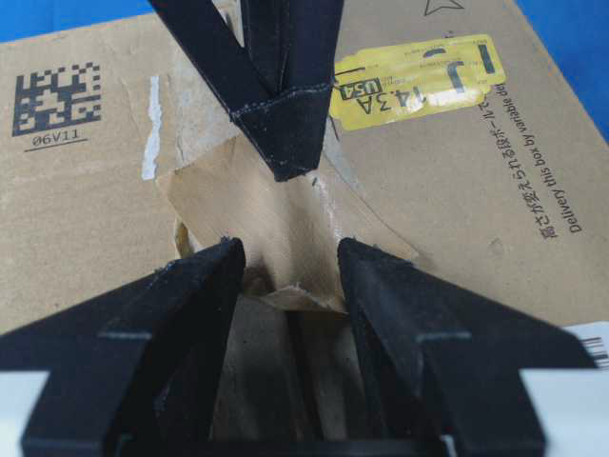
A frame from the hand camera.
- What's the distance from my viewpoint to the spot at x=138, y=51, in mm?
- The camera is separated from the spot at x=138, y=51 by 223 millimeters.
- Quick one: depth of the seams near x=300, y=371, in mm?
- The seams near x=300, y=371 sits 153 millimeters from the camera.
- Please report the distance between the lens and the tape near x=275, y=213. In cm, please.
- The tape near x=275, y=213 has a depth from the camera of 17.6 centimeters.
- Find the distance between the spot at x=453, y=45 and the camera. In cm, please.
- The spot at x=453, y=45 has a depth from the camera of 21.0 centimeters.
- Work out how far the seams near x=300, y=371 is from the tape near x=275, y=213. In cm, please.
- The real-world distance between the seams near x=300, y=371 and the tape near x=275, y=213 is approximately 4.7 centimeters.
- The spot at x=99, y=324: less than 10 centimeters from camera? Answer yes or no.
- Yes
